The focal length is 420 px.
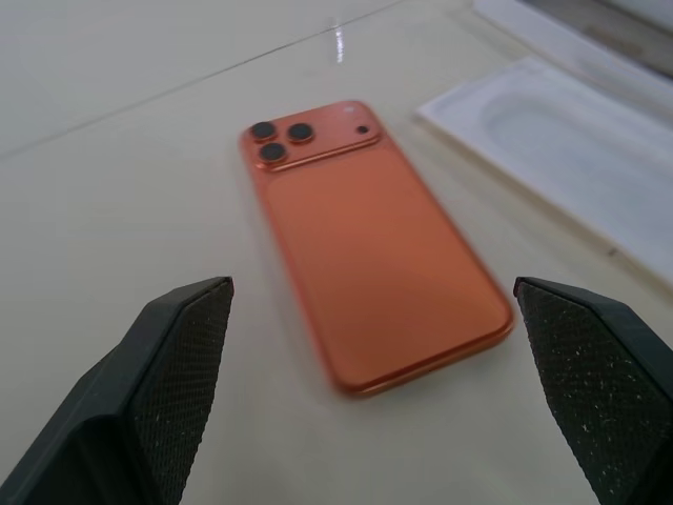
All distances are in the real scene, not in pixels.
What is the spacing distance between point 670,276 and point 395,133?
0.148 meters

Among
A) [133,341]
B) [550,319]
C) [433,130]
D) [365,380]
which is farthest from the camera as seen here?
[433,130]

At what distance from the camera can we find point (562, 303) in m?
0.083

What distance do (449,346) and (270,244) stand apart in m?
0.094

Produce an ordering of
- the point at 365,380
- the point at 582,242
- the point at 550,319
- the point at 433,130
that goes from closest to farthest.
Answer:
the point at 550,319
the point at 365,380
the point at 582,242
the point at 433,130

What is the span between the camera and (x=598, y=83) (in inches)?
9.87

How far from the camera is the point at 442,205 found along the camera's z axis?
0.668 ft

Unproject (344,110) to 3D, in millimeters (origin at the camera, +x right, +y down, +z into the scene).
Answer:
(5, -84, 239)

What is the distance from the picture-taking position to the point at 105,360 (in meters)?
0.064

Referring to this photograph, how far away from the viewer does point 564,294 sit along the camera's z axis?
8.4 centimetres

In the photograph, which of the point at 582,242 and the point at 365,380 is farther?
the point at 582,242

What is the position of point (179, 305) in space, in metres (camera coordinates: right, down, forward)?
(-0.028, 0.009, 0.075)

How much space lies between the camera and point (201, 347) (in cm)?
8.1

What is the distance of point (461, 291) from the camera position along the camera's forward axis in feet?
0.538

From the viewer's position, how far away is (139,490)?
0.199ft

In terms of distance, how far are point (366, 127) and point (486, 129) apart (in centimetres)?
6.8

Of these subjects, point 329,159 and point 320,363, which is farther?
point 329,159

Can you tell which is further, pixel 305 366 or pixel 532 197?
pixel 532 197

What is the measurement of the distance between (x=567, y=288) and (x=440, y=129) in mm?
169

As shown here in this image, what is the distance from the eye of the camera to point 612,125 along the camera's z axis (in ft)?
0.747

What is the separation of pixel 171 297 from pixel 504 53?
28.5 centimetres

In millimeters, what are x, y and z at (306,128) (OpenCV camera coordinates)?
(-16, -70, 227)

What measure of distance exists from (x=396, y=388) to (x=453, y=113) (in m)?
0.170
